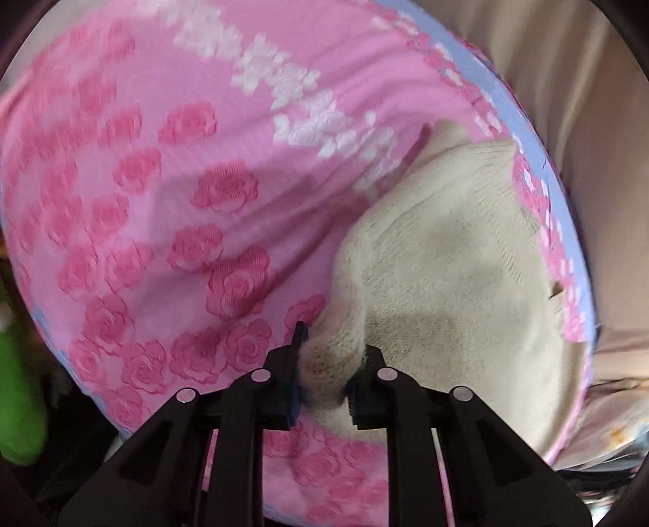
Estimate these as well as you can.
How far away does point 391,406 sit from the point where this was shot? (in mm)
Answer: 66 millimetres.
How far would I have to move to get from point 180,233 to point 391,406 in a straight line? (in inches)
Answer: About 4.6 inches apart.
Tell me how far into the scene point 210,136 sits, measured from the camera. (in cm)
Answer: Roughly 12.1 centimetres from the viewpoint.
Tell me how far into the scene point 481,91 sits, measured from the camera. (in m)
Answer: About 0.257 metres from the camera.
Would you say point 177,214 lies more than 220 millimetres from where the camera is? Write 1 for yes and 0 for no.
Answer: 0
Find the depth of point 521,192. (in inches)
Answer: 9.5 inches or so.
